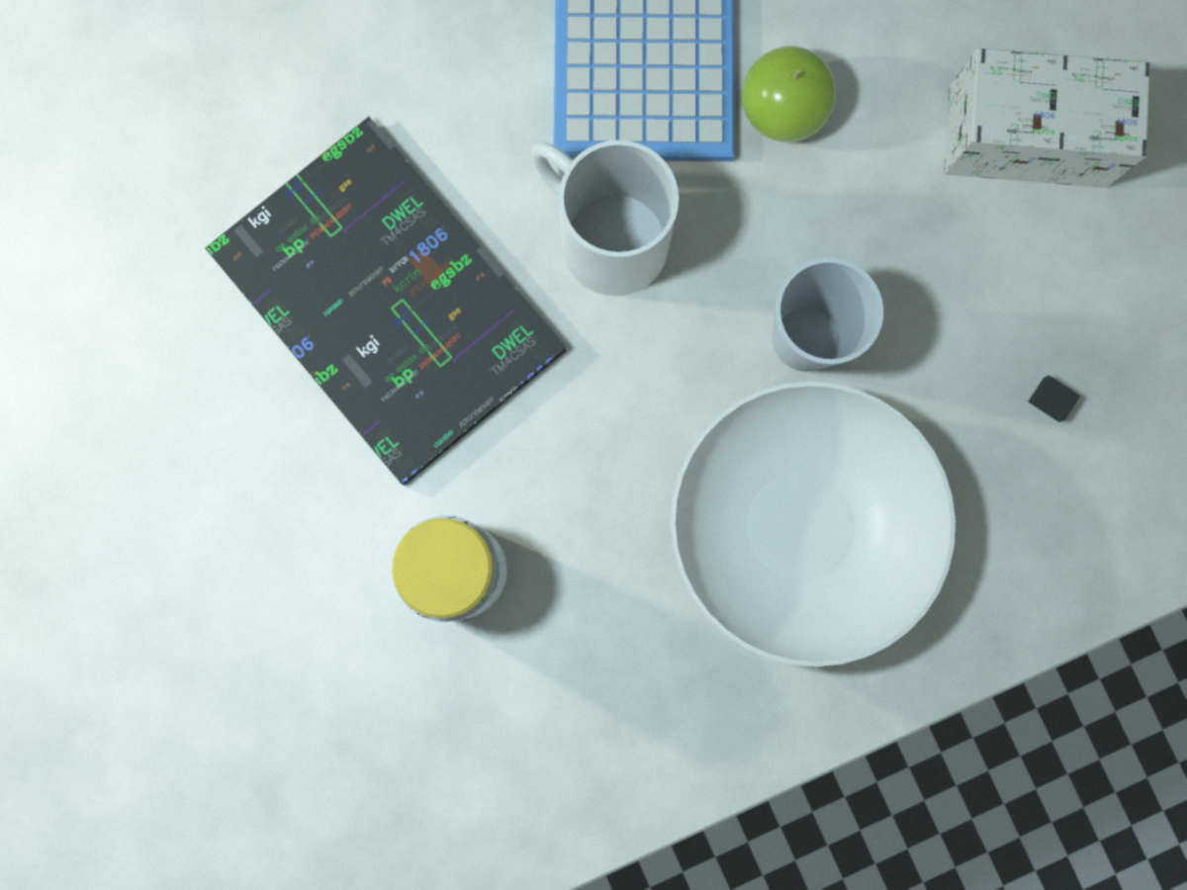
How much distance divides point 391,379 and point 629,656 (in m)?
0.255

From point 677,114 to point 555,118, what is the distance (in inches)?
3.44

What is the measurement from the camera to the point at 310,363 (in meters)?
0.919

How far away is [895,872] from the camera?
181.4 cm

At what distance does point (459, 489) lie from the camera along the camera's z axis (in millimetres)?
927

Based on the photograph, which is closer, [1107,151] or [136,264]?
[1107,151]

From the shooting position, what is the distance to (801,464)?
92.4 centimetres

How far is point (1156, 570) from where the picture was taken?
36.28 inches

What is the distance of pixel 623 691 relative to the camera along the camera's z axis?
0.911 meters

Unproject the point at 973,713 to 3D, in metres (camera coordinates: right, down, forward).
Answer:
(0.532, 0.376, 1.838)

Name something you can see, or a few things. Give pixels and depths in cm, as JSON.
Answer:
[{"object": "book", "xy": [386, 300], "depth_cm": 92.4}, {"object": "cup", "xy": [826, 314], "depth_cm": 93.7}]

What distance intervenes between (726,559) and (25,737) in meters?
0.500

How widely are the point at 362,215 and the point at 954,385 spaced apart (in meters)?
0.438

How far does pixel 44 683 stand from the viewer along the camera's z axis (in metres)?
0.911

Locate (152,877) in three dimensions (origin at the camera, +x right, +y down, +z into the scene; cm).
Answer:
(-30.1, 29.6, 89.7)

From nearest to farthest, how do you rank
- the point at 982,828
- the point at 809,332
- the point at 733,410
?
the point at 733,410 < the point at 809,332 < the point at 982,828

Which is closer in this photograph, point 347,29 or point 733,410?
point 733,410

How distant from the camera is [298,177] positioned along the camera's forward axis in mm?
934
